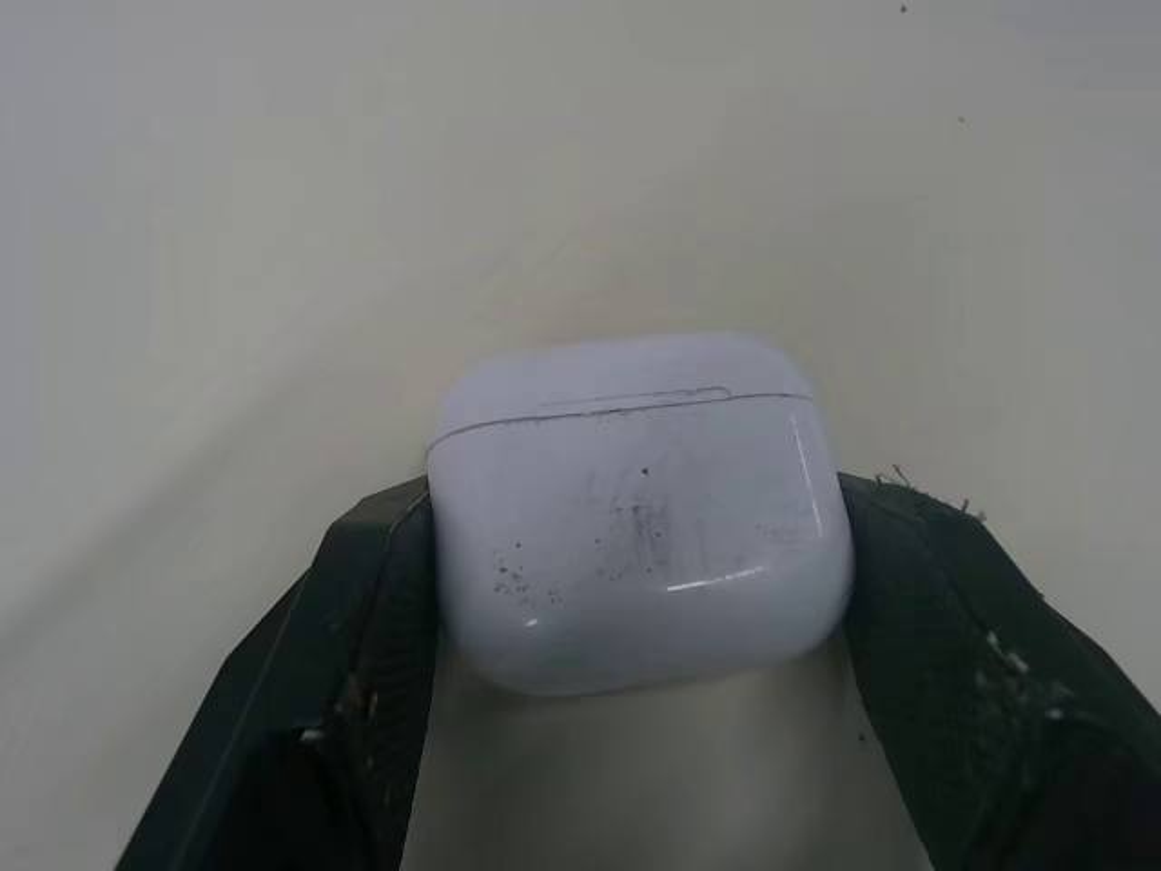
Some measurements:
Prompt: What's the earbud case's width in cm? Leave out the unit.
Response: 4.8

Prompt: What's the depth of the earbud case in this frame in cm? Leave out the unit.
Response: 8.0

